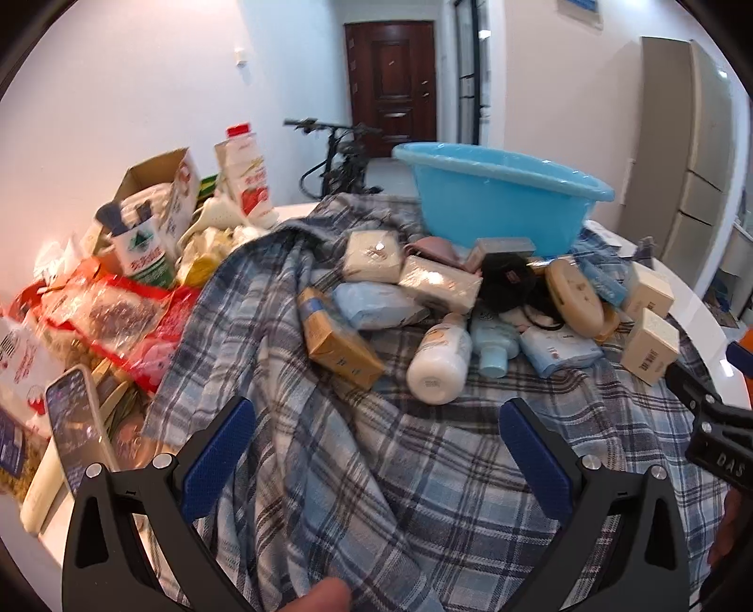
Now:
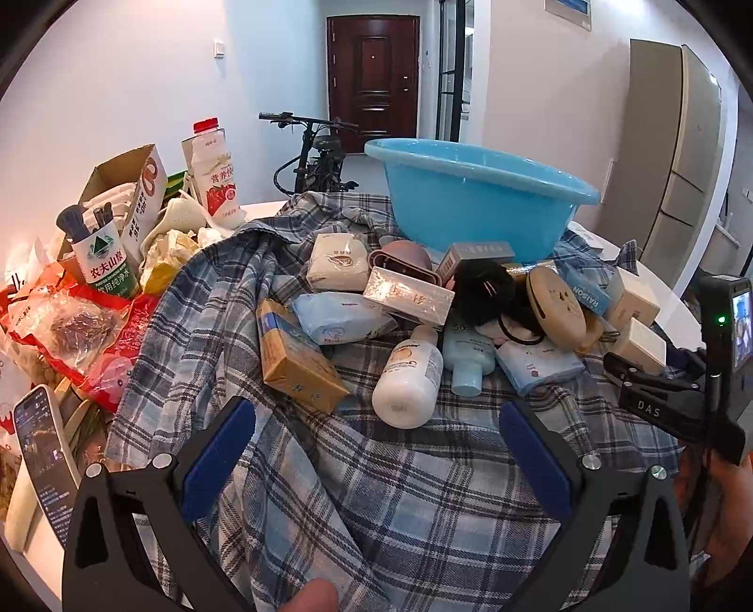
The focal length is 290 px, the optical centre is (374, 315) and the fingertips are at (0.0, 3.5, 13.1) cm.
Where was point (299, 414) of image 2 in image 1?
[338, 391]
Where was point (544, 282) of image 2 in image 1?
[562, 273]
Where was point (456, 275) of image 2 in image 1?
[482, 266]
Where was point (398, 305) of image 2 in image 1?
[432, 290]
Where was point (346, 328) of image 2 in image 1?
[382, 314]
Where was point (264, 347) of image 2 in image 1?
[308, 327]
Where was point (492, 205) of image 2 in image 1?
[514, 203]
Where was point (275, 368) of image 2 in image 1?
[321, 343]
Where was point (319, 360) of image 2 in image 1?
[359, 341]
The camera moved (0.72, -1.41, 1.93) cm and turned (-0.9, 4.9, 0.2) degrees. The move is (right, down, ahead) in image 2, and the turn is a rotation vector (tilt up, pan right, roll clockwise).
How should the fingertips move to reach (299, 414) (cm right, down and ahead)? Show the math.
Same point in image 1: (338, 391)
Lens distortion: too large to triangulate
Depth ≈ 17.4 cm
Right of the camera ≈ -4.8 cm
Down from the camera ≈ 6.3 cm
From the fingertips = (right, down, depth) - fingertips = (-4.8, 6.3, 17.4) - (0.0, 3.5, 13.1) = (-4.8, 2.8, 4.3) cm
Between the fingers? no
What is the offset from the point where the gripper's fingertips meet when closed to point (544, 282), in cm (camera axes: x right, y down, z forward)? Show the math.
Same point in image 1: (562, 273)
Lens distortion: too large to triangulate
Depth ≈ 20.7 cm
Right of the camera ≈ 13.9 cm
Down from the camera ≈ -2.7 cm
From the fingertips = (right, down, depth) - fingertips = (13.9, -2.7, 20.7) - (0.0, 3.5, 13.1) = (13.9, -6.2, 7.6) cm
Between the fingers? no
